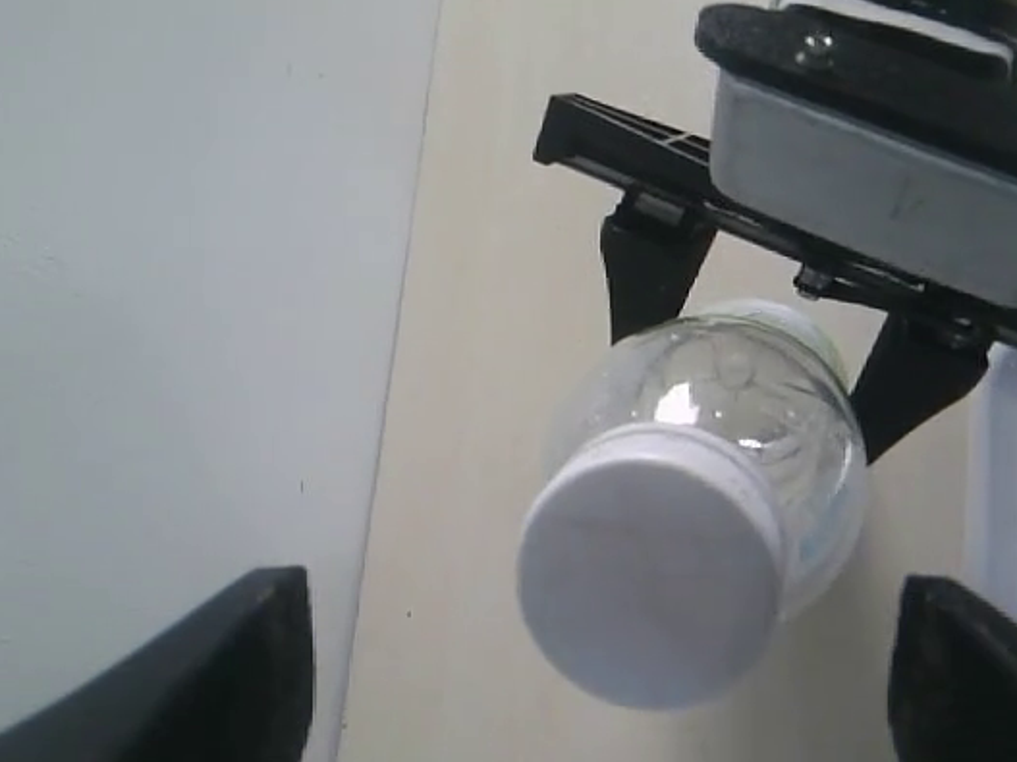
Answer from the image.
Operator: What's the distance to the white bottle cap seen at (x=651, y=548) from the camera position?
Robot: 12 centimeters
Operator: Would the white bottle cap seen at (x=651, y=548) make it through a 1 centimeter-wide passage? Answer yes or no.
Robot: No
